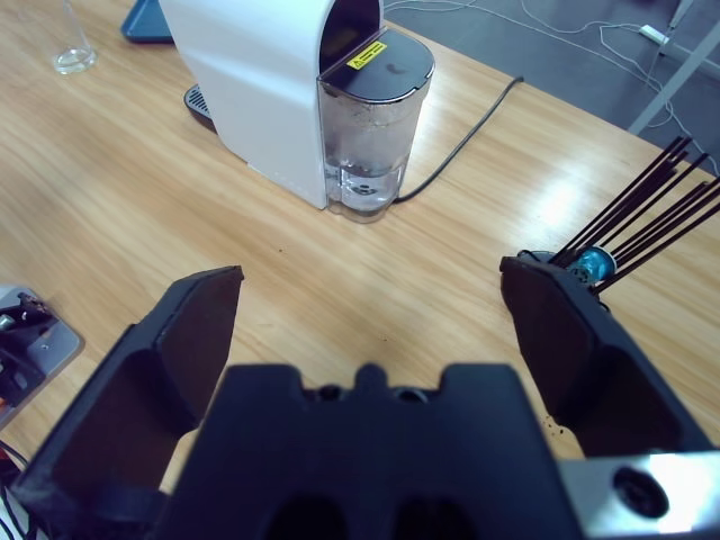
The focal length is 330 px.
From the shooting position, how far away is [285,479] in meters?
0.04

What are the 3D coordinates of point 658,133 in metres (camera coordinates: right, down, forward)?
(1.530, -0.807, 1.730)

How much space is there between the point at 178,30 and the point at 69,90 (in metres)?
0.31

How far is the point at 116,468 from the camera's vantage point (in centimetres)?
6.2

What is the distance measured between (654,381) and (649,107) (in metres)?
1.82

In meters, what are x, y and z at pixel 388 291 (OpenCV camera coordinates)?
(0.021, 0.007, 0.375)

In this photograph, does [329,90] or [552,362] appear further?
[329,90]

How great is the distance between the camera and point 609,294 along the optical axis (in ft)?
1.29

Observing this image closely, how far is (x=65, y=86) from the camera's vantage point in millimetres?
489

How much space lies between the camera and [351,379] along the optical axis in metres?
0.33

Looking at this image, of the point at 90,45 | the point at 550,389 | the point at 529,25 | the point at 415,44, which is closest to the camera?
the point at 550,389

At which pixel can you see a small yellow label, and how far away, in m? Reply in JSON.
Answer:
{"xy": [367, 53], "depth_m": 0.288}

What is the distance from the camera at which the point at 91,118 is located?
1.513ft

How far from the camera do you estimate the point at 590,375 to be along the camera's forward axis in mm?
73

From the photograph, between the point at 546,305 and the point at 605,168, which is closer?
the point at 546,305

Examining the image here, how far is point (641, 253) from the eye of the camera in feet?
1.36

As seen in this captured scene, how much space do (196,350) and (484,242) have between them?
1.262ft

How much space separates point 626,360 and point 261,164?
0.43m
